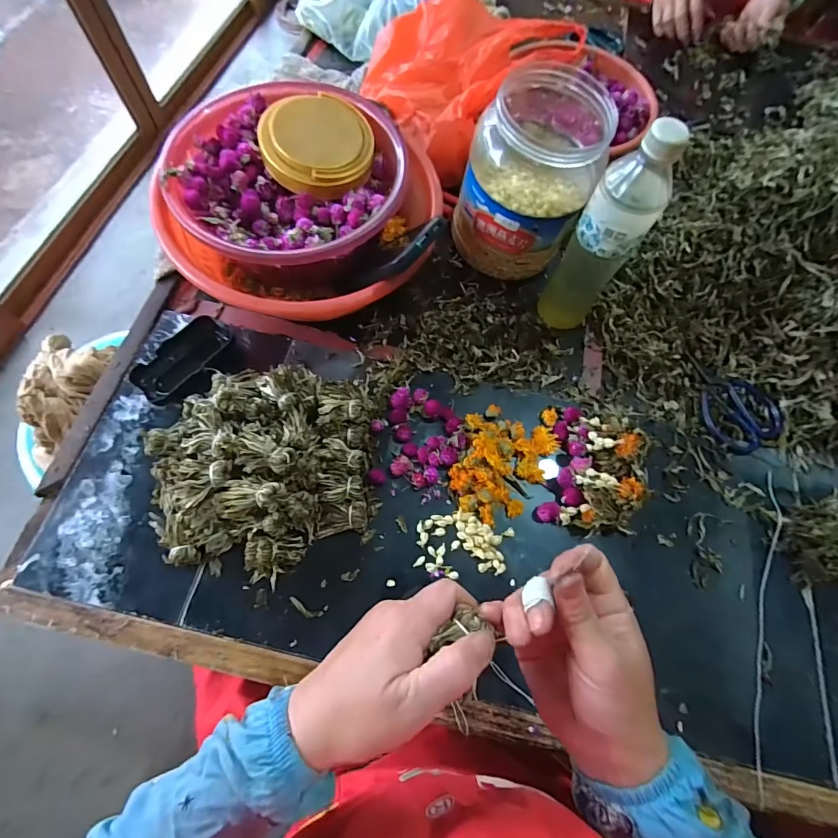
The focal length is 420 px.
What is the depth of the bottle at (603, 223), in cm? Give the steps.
Edge pixels: (677, 118), (554, 328)
True size ≈ 25.2 cm
Apparent size = sqrt((677 - 554)^2 + (328 - 118)^2) = 243 px
Depth = focal length * true size / apparent size = 420 * 25.2 / 243 = 43.6 cm
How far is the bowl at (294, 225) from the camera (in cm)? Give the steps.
Edge pixels: (158, 188), (407, 188)
True size ≈ 28.2 cm
Apparent size = 407 - 158 = 249 px
Depth = focal length * true size / apparent size = 420 * 28.2 / 249 = 47.6 cm
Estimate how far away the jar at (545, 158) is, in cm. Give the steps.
Edge pixels: (582, 69), (472, 268)
True size ≈ 26.6 cm
Apparent size = sqrt((582 - 472)^2 + (268 - 69)^2) = 227 px
Depth = focal length * true size / apparent size = 420 * 26.6 / 227 = 49.2 cm
